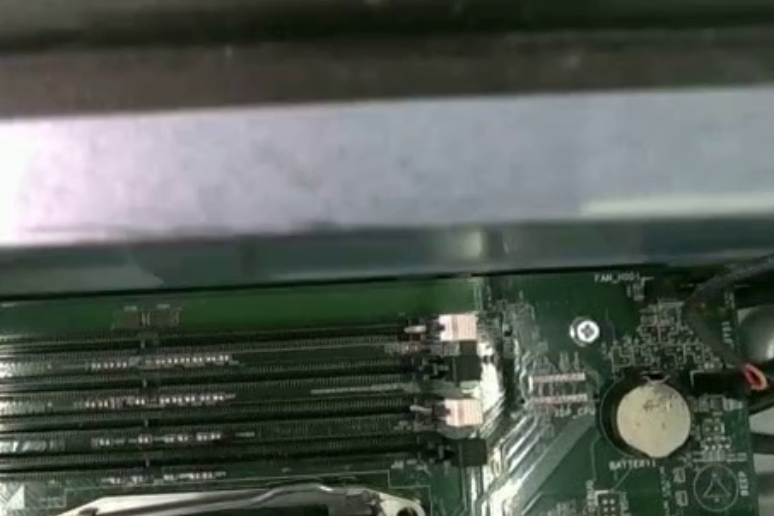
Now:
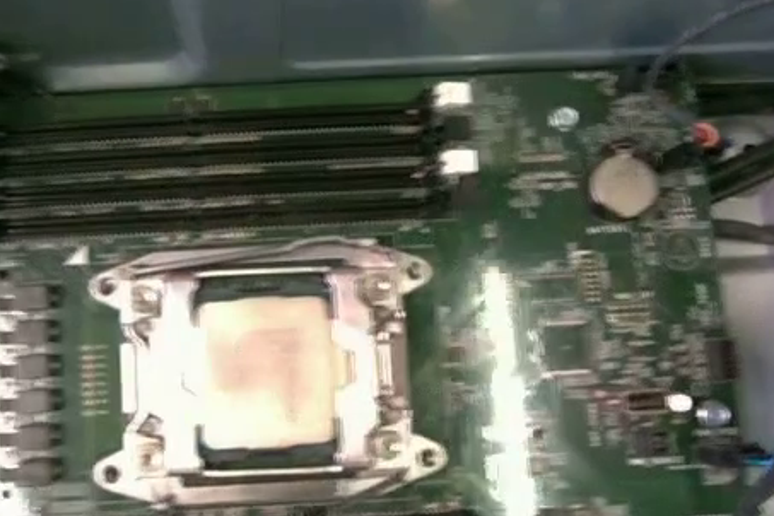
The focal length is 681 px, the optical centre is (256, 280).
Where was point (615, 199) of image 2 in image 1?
[643, 436]
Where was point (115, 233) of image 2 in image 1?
[58, 472]
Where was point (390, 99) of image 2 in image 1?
[384, 312]
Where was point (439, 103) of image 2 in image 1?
[442, 336]
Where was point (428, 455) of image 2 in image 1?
out of view
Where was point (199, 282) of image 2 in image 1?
out of view
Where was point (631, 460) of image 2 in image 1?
out of view
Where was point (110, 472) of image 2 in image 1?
out of view
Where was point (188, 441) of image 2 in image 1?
out of view
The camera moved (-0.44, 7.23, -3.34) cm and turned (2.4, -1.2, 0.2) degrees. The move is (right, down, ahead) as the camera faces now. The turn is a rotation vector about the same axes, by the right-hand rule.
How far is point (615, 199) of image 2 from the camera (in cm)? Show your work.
In image 1: (643, 436)
Lens distortion: small
With the camera's turn undone = (643, 436) rotated by (-2.4, 1.2, -0.2) degrees = (667, 467)
Disparity in y = 467 - 199 = 268 px
Pixels from centre = 467 - 280 = 187 px
Depth = (focal length * move down - pixels from centre * move ahead) / disparity = (681 * 7.23 - 187 * (-3.34)) / 268 = (4923.63 - (-624.58)) / 268 = 5548.21 / 268 = 20.7 cm
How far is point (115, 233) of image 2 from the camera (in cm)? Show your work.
In image 1: (58, 472)
Lens distortion: small
With the camera's turn undone = (58, 472) rotated by (-2.4, 1.2, -0.2) degrees = (72, 503)
Disparity in y = 503 - 233 = 270 px
Pixels from centre = 503 - 280 = 223 px
Depth = (focal length * move down - pixels from centre * move ahead) / disparity = (681 * 7.23 - 223 * (-3.34)) / 270 = (4923.63 - (-744.82)) / 270 = 5668.45 / 270 = 21.0 cm
